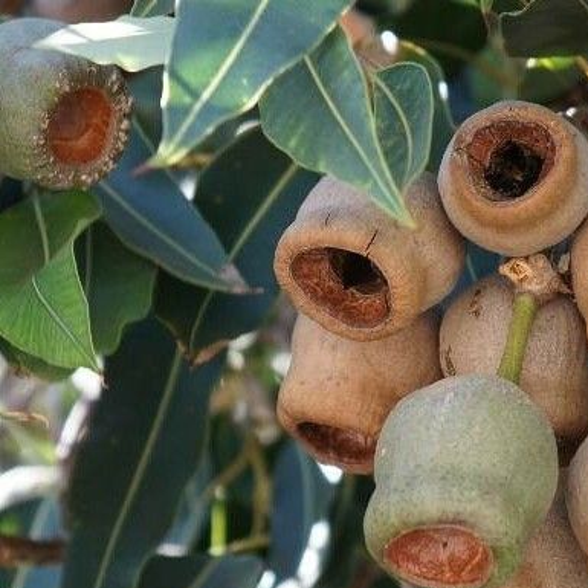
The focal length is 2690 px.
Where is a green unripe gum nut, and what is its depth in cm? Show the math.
Position in the image: (460, 483)
Opposite edges: (419, 585), (503, 379)
Span in the image = √((503 − 419)² + (585 − 379)²) = 222 px
True span ≈ 3.5 cm
Distance from the camera = focal length × true span / span in the image = 2690 × 3.5 / 222 = 42.4 cm
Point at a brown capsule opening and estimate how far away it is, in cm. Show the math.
Position in the image: (440, 556)
Opposite edges: (384, 552), (492, 562)
Span in the image = √((492 − 384)² + (562 − 552)²) = 108 px
True span ≈ 1.7 cm
Distance from the camera = focal length × true span / span in the image = 2690 × 1.7 / 108 = 42.3 cm
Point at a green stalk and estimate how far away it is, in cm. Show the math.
Position in the image: (518, 336)
Opposite edges: (507, 379), (527, 294)
Span in the image = √((527 − 507)² + (379 − 294)²) = 87 px
True span ≈ 1.5 cm
Distance from the camera = focal length × true span / span in the image = 2690 × 1.5 / 87 = 46.4 cm
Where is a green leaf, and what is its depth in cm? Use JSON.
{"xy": [130, 477], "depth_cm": 58.5}
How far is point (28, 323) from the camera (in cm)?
48.1
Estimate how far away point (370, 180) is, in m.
0.42
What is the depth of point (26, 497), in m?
0.72
